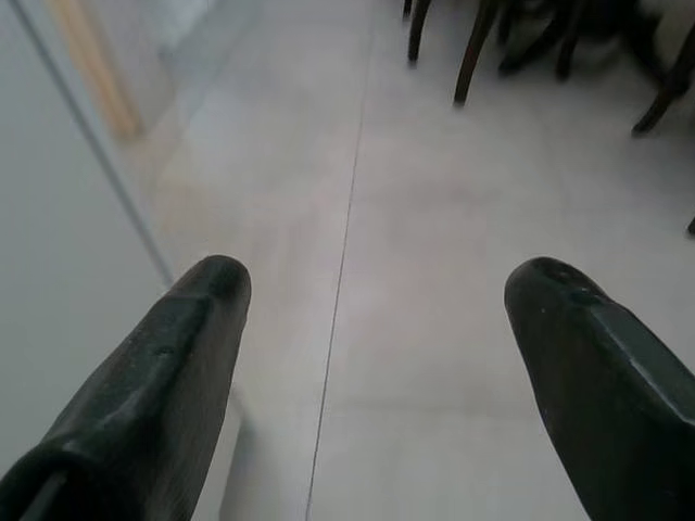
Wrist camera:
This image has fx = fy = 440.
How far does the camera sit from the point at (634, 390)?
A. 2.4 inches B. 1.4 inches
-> A. 2.4 inches
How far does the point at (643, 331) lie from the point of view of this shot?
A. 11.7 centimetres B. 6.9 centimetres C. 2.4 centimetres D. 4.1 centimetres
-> B. 6.9 centimetres
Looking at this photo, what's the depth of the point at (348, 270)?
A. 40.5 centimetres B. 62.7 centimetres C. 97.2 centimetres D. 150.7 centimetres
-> C. 97.2 centimetres
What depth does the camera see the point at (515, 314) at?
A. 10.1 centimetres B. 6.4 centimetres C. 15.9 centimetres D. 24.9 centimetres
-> A. 10.1 centimetres
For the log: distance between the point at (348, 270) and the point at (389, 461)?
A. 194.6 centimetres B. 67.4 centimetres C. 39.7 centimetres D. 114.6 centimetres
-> C. 39.7 centimetres
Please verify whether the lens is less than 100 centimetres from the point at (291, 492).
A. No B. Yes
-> B. Yes
